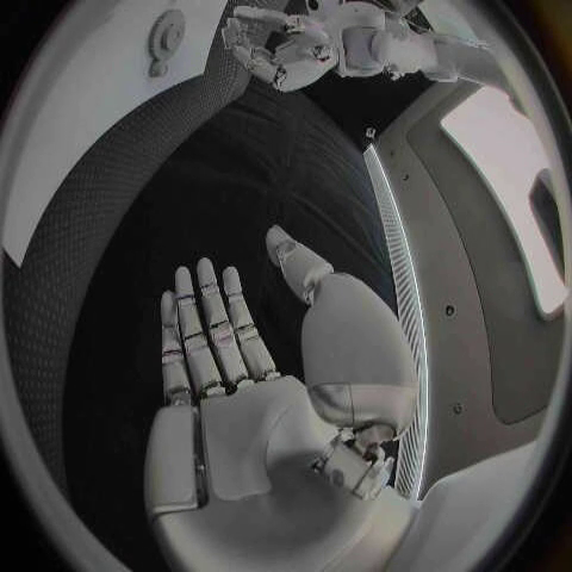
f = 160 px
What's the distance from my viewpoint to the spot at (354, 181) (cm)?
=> 163.4
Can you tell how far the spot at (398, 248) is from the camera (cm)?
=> 149.0
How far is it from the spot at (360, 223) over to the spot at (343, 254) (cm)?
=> 52.5
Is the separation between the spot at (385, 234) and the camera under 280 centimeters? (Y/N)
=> Y
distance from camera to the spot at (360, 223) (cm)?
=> 140.0
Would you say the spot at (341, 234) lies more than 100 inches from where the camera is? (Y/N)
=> N
